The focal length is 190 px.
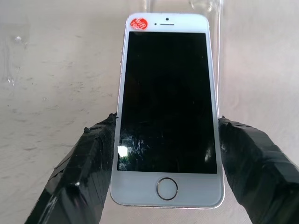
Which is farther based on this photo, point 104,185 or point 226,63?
point 226,63

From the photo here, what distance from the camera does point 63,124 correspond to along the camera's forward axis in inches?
4.70

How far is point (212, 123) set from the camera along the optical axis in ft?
0.32

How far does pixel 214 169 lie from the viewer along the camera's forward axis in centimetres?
8.8

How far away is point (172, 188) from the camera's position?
0.09m

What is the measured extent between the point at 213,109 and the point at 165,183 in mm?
47

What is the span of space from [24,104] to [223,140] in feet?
0.41

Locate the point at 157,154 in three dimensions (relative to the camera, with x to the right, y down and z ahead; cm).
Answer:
(0.5, 2.1, 9.2)

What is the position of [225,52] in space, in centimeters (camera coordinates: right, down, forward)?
(5.7, -4.3, 13.4)

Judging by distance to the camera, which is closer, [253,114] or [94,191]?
[94,191]

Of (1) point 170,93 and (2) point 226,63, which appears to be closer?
(1) point 170,93

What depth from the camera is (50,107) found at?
12.1 centimetres

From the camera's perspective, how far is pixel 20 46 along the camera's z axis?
0.13 m

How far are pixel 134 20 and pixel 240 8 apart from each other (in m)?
0.09

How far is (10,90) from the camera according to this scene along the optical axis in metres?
0.12

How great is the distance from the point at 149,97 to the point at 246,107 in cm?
7.2

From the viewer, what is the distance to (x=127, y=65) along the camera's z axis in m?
0.11
